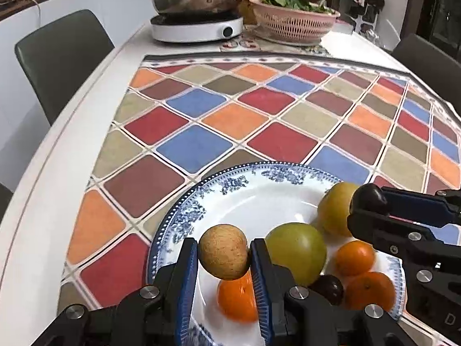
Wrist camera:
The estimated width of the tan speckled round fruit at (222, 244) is 2.2 centimeters.
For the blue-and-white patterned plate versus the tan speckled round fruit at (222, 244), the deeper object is the blue-and-white patterned plate.
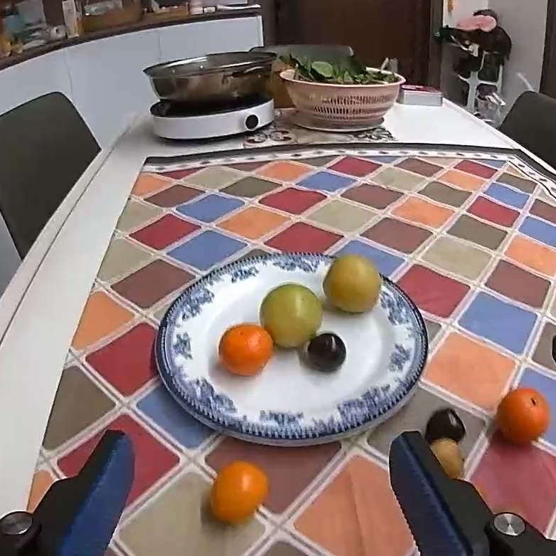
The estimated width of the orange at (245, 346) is 3.9 centimeters.
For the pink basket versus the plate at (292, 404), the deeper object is the pink basket.
